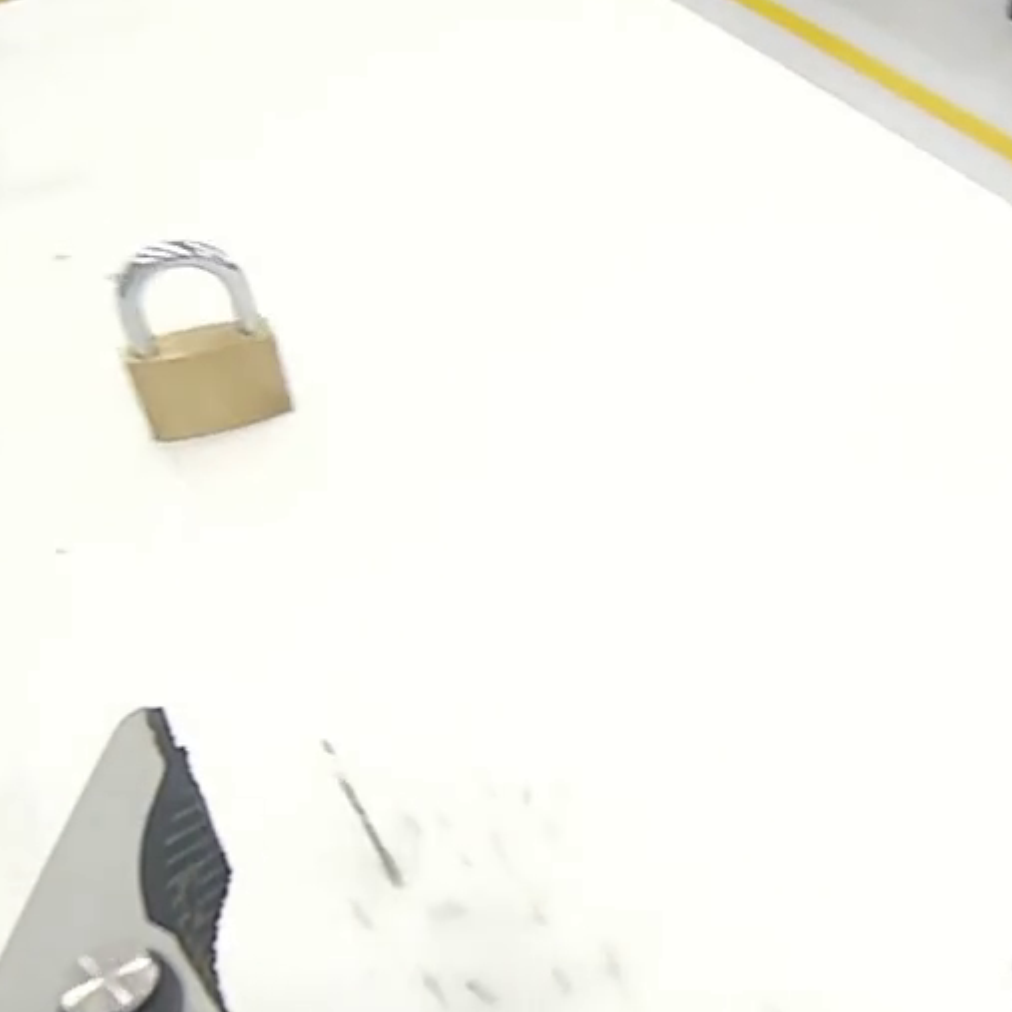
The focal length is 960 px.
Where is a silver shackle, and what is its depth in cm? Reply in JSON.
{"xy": [152, 260], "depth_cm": 27.0}
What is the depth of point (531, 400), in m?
0.331
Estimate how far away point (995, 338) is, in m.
0.370
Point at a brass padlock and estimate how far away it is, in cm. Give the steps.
Location: (214, 376)
Opposite edges: (124, 355), (261, 319)
Apparent size = sqrt((261 - 124)**2 + (355 - 319)**2) = 142 px
Real size ~ 4.2 cm
Depth = focal length * real size / apparent size = 960 * 4.2 / 142 = 28.4 cm
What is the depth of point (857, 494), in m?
0.319
